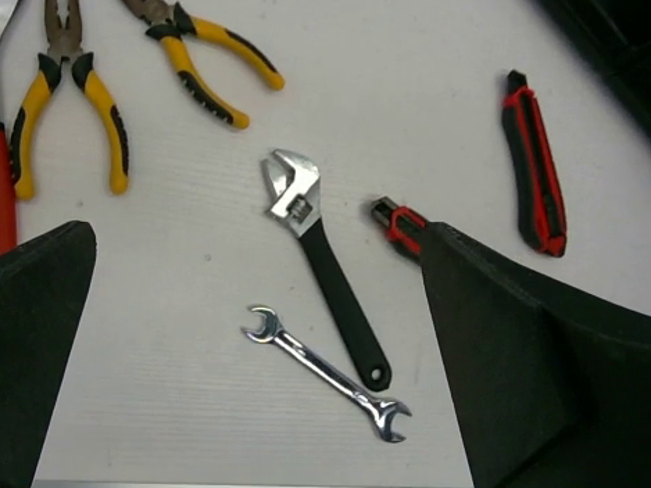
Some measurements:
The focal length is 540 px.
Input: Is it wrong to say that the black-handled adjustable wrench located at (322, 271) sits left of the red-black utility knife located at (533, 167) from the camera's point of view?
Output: no
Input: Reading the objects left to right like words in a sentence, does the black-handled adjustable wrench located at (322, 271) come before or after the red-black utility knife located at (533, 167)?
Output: before
